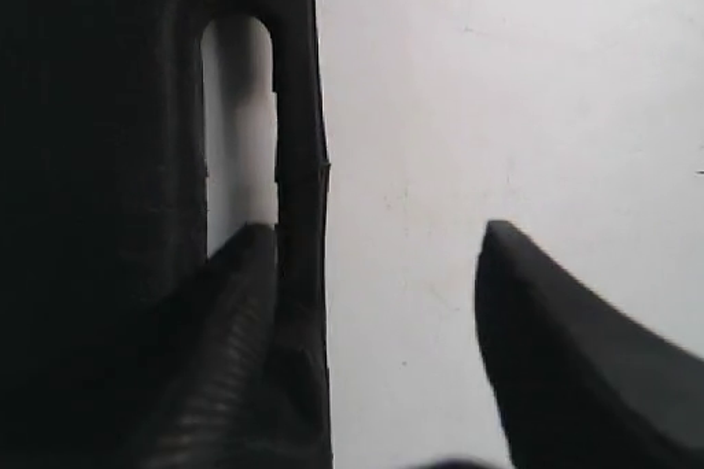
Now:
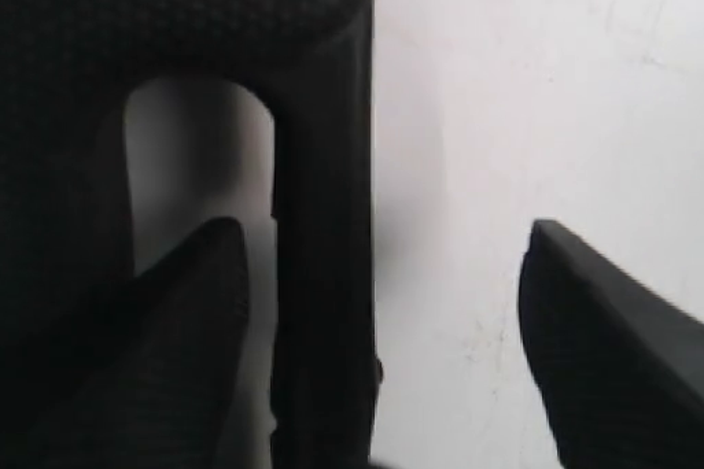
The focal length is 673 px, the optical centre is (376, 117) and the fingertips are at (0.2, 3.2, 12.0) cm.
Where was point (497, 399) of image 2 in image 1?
[407, 236]
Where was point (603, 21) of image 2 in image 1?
[441, 9]
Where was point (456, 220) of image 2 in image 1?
[370, 122]
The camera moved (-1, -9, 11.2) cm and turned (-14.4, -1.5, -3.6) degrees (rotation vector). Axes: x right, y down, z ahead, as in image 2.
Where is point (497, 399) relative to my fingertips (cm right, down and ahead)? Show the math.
Match in image 1: (407, 236)
Lens distortion: small
Without the rotation = (407, 236) rotated by (14.4, 1.5, 3.6) degrees = (422, 68)
Shift in y = 68 - 399 = -331 px
Pixels from centre = 68 - 117 = -49 px
Depth = (focal length * move down - pixels from centre * move ahead) / shift = (673 * (-9) - (-49) * 11.2) / (-331) = (-6057 - (-548.8)) / (-331) = -5508.2 / (-331) = 16.6 cm
Right of the camera = (x - centre x) * depth / focal length = (497 - 376) * 16.6 / 673 = 3.0 cm
Down from the camera = (y - centre y) * depth / focal length = (399 - 117) * 16.6 / 673 = 7.0 cm
From the fingertips = (right, down, depth) - fingertips = (3.0, 7.0, 16.6) - (0.2, 3.2, 12.0) = (2.8, 3.8, 4.6) cm
Between the fingers? no
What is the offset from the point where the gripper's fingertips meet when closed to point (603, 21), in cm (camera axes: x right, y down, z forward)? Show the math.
Match in image 1: (441, 9)
Lens distortion: small
Without the rotation = (441, 9) rotated by (14.4, 1.5, 3.6) degrees = (477, -171)
Shift in y = -171 - 21 = -192 px
Pixels from centre = -171 - 117 = -288 px
Depth = (focal length * move down - pixels from centre * move ahead) / shift = (673 * (-9) - (-288) * 11.2) / (-192) = (-6057 - (-3225.6)) / (-192) = -2831.4 / (-192) = 14.7 cm
Right of the camera = (x - centre x) * depth / focal length = (603 - 376) * 14.7 / 673 = 5.0 cm
Down from the camera = (y - centre y) * depth / focal length = (21 - 117) * 14.7 / 673 = -2.1 cm
From the fingertips = (right, down, depth) - fingertips = (5.0, -2.1, 14.7) - (0.2, 3.2, 12.0) = (4.8, -5.3, 2.7) cm
Between the fingers? no
